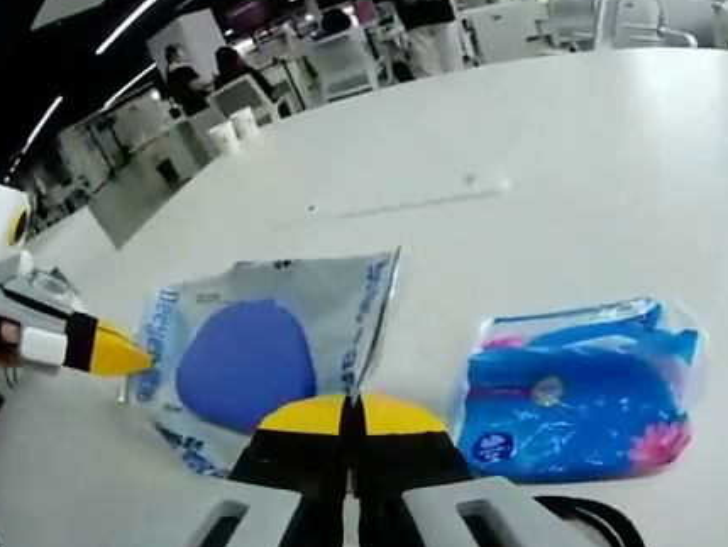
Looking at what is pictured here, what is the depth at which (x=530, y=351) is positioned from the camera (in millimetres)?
163

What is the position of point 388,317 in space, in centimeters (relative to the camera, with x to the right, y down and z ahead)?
(1.9, 3.4, 27.1)

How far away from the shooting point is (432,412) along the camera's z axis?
0.656 ft

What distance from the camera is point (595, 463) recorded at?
0.430ft

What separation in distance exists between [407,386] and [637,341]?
0.465ft

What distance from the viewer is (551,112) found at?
433 mm

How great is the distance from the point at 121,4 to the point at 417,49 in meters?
3.831

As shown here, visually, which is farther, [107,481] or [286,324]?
[107,481]

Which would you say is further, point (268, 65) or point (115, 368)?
point (268, 65)

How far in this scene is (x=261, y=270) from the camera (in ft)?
0.662

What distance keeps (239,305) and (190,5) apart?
622.8 cm

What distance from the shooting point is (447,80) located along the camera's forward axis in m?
0.726

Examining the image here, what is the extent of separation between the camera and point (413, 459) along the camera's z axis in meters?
0.077

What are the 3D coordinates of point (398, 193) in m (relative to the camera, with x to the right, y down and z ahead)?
(0.040, -0.091, 0.403)

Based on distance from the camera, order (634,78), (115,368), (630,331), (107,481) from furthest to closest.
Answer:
(634,78)
(107,481)
(115,368)
(630,331)

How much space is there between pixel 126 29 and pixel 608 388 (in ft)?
20.384

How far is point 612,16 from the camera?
3.455ft

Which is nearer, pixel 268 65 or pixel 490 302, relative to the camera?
pixel 490 302

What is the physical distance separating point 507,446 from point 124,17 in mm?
5580

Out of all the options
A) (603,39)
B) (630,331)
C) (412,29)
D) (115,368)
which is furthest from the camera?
(412,29)

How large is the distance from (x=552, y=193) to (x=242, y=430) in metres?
0.322

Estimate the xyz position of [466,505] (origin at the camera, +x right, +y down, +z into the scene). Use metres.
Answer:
(0.020, 0.046, 0.058)

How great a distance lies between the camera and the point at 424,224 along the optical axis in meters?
0.342
